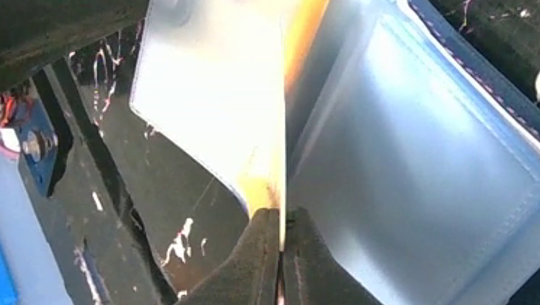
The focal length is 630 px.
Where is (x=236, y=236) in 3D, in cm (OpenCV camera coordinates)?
(-1.2, 3.0, 23.0)

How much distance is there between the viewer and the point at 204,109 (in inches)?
7.85

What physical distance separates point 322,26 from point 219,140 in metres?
0.06

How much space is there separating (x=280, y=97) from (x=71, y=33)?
68 millimetres

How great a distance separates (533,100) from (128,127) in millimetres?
202

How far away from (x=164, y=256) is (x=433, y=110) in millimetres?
178

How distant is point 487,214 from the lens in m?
0.13

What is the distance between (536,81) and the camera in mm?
121

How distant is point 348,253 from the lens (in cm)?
16.5

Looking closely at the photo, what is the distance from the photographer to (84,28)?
189 millimetres

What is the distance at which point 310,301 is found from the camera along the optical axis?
0.287 ft

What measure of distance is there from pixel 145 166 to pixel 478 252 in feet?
0.59

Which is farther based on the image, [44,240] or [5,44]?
[44,240]

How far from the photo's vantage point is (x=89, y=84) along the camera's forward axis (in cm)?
31.6

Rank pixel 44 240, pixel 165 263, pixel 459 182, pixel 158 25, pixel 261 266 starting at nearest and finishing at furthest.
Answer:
pixel 261 266 < pixel 459 182 < pixel 158 25 < pixel 165 263 < pixel 44 240

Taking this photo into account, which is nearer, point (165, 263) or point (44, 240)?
point (165, 263)

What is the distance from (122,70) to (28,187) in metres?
0.21

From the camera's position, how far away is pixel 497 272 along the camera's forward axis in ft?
0.43

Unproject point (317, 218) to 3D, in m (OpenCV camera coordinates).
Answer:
(0.013, 0.018, 0.172)

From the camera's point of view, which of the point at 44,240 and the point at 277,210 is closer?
the point at 277,210

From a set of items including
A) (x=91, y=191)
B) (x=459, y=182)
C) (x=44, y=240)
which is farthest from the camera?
(x=44, y=240)

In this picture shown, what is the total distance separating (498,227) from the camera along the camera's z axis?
0.13 m

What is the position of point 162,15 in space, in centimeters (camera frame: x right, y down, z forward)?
(-3.3, -4.2, 19.4)
